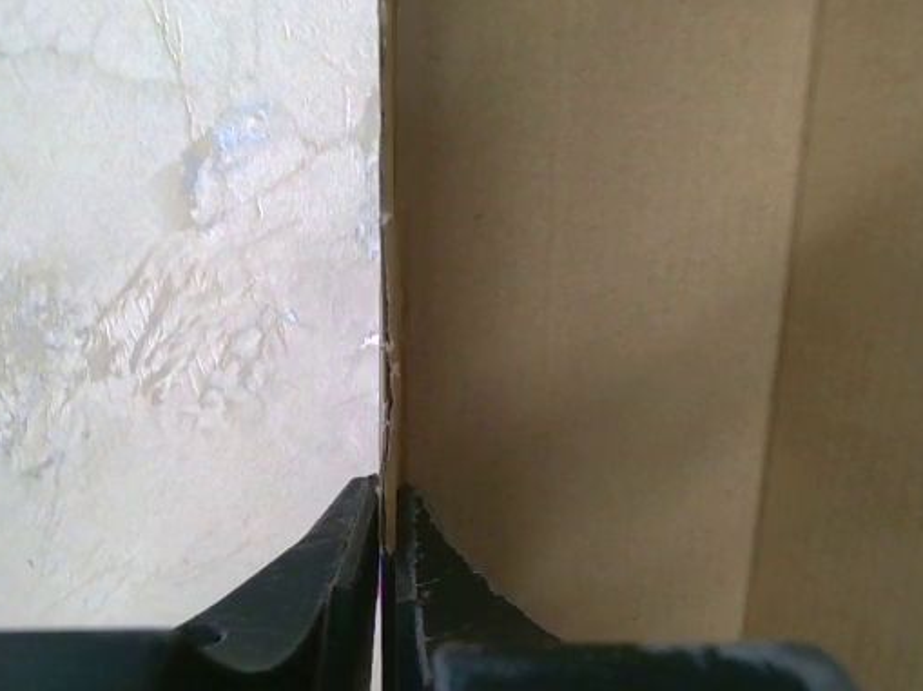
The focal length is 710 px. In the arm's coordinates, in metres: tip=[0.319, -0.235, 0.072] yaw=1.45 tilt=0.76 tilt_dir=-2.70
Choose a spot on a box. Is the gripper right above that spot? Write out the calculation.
Box: at (691, 165)
Going straight down, the gripper lands at: (422, 472)
Gap right in the picture ~ 0.050 m
Gap up in the picture ~ 0.069 m
Picture right, in the arm's axes = (cos(yaw), sin(yaw)) = (cos(1.45), sin(1.45)) = (0.121, 0.993)
Picture up, in the arm's axes = (-sin(yaw), cos(yaw)) = (-0.993, 0.121)
Move = gap right * picture right + gap up * picture up = 0.050 * (0.121, 0.993) + 0.069 * (-0.993, 0.121) = (-0.062, 0.058) m
Target = tip + move = (0.319, -0.235) + (-0.062, 0.058) = (0.257, -0.177) m
Distance to move = sqrt((-0.062)**2 + 0.058**2) = 0.085 m
Lined up (within 0.02 m)? 0.085 >= 0.02, so no
